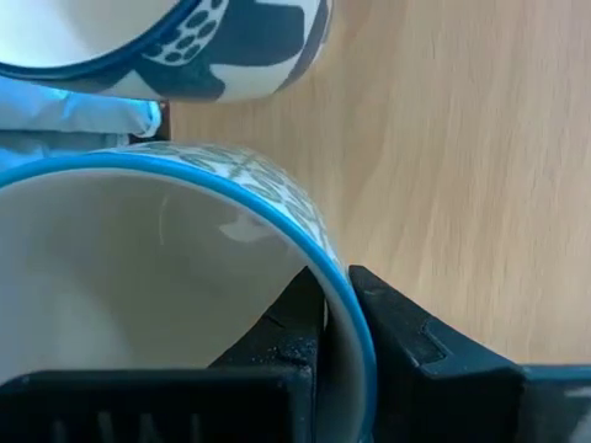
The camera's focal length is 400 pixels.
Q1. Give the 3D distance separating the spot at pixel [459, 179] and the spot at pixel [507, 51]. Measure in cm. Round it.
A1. 5 cm.

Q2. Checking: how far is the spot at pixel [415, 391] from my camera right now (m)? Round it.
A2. 0.06 m.

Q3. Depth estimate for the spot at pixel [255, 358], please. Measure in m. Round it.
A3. 0.06 m.

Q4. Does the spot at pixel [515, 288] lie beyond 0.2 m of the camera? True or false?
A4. False.

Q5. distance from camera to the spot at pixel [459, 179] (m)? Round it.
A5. 0.15 m.

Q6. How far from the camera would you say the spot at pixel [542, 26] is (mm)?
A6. 135 mm.

